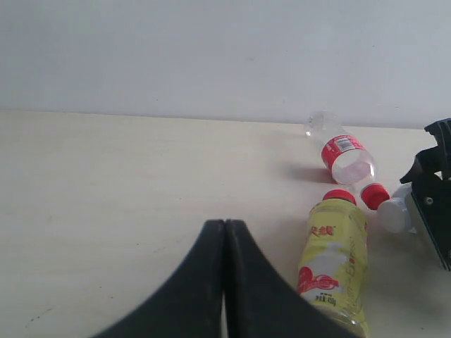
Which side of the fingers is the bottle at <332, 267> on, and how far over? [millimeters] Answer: right 93 mm
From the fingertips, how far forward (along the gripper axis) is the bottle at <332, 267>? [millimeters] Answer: 148 mm
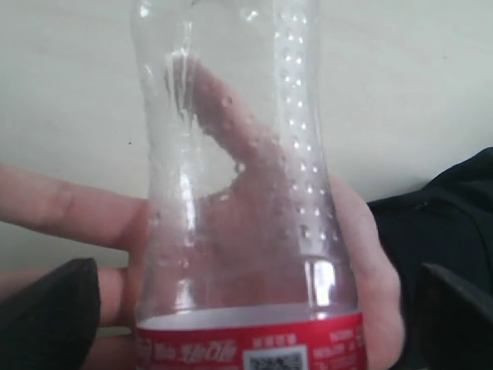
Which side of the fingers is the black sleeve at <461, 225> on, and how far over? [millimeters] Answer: right 92 mm
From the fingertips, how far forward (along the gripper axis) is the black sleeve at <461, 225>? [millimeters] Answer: 71 mm
